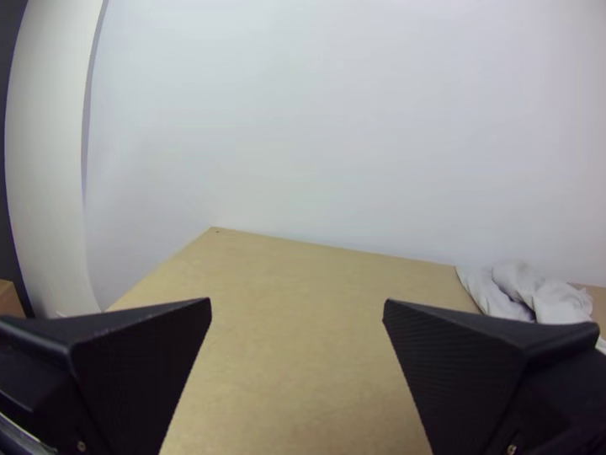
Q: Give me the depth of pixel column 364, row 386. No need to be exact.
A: approx. 239mm
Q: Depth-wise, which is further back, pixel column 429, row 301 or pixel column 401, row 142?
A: pixel column 401, row 142
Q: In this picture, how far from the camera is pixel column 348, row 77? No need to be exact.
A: approx. 482mm
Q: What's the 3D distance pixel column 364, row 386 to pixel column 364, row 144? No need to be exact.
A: approx. 413mm
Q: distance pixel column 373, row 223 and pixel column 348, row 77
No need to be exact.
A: approx. 285mm
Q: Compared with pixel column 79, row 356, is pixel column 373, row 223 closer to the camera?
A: no
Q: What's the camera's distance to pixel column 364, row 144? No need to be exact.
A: approx. 516mm
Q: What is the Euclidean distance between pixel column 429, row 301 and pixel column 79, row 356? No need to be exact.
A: approx. 445mm
